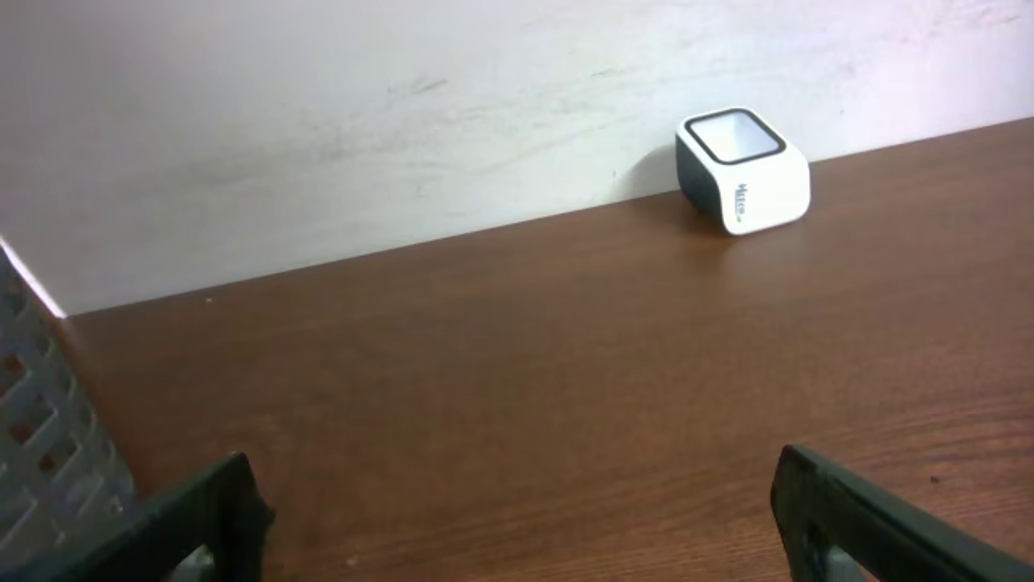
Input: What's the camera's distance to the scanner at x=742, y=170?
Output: about 48.0 centimeters
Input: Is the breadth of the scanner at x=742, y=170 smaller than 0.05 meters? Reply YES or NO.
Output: NO
